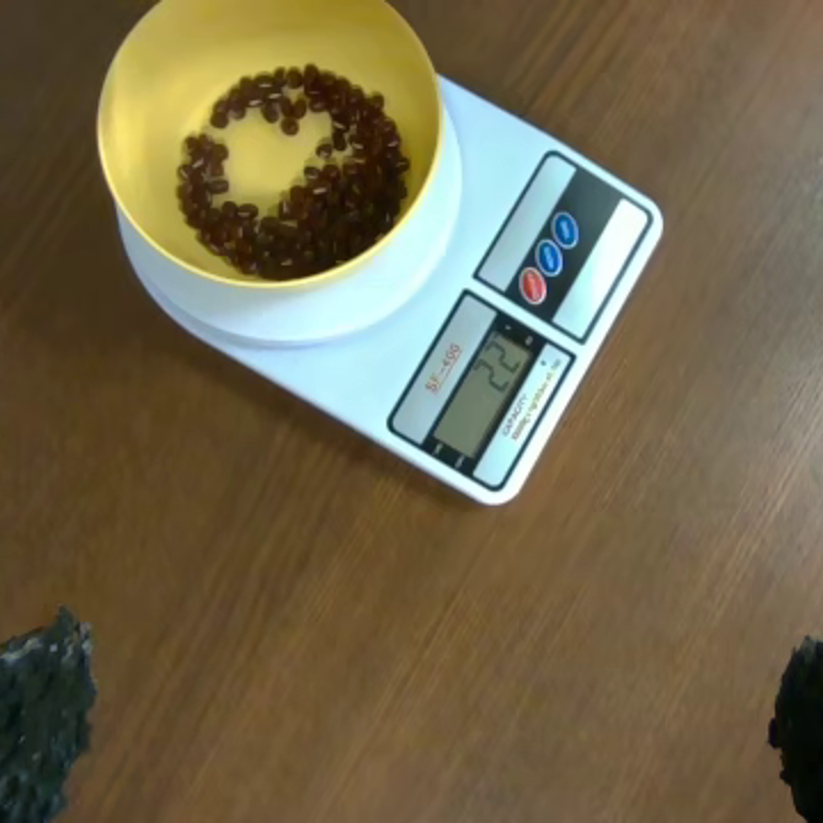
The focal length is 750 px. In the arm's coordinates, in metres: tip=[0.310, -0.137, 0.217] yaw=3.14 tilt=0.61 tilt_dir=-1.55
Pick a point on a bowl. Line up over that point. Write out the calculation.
Bowl: pixel (277, 156)
Spot straight below the gripper: (451, 570)
Error right in the picture ≈ -0.071 m
Error up in the picture ≈ 0.165 m
Picture right, in the arm's axes = (cos(yaw), sin(yaw)) = (cos(3.14), sin(3.14)) = (-1.000, 0.002)
Picture up, in the arm's axes = (-sin(yaw), cos(yaw)) = (-0.002, -1.000)
Move = error right · picture right + error up · picture up = -0.071 · (-1.000, 0.002) + 0.165 · (-0.002, -1.000) = (0.071, -0.165) m
New position = tip + move = (0.310, -0.137) + (0.071, -0.165) = (0.381, -0.302) m
Distance to move = √(0.071² + (-0.165)²) = 0.180 m
Lined up before the move (within 0.02 m)? 0.180 ≥ 0.02, so no
